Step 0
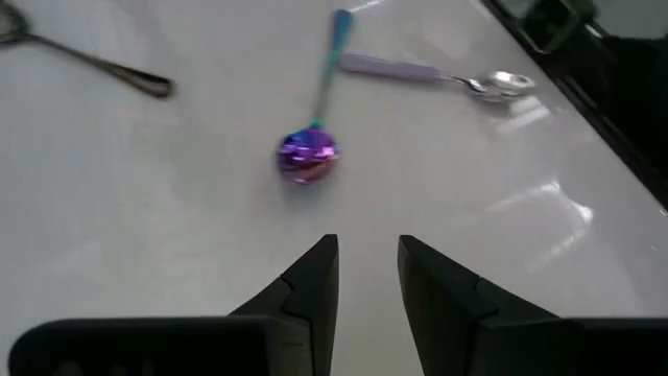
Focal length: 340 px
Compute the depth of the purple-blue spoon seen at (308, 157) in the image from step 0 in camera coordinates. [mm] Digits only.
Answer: 226
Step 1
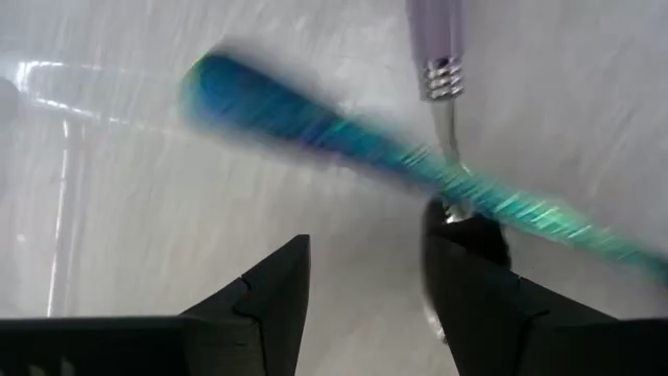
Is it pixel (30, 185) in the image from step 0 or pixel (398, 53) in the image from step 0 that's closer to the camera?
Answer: pixel (30, 185) in the image from step 0
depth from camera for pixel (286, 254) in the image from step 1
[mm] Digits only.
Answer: 90
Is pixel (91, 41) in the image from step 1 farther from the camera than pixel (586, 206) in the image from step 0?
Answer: no
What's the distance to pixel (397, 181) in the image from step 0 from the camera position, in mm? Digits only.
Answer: 260
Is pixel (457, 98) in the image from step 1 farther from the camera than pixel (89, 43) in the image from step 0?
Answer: no
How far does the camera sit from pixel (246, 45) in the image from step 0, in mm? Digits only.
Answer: 306
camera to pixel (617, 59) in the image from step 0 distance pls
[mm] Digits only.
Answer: 295
